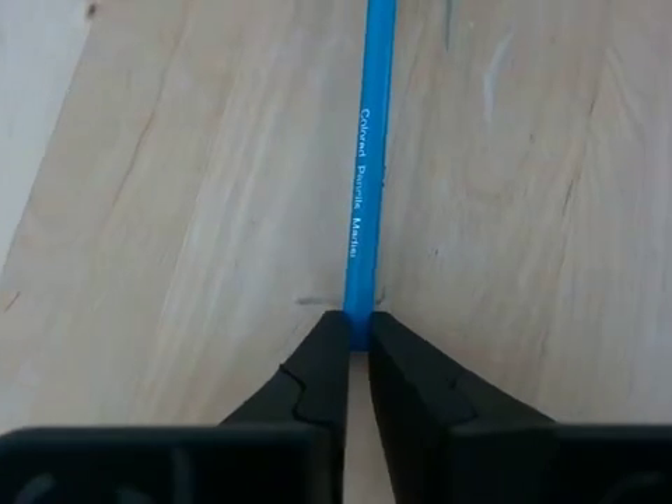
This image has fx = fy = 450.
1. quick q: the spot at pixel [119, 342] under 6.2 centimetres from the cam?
no
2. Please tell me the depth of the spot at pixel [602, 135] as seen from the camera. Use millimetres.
About 111 millimetres.
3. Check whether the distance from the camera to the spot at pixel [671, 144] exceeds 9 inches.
no
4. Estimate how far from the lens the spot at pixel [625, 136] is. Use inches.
4.3 inches, roughly.
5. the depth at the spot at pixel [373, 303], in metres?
About 0.105 metres from the camera.
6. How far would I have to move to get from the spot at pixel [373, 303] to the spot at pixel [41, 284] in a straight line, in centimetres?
approx 8.5 centimetres
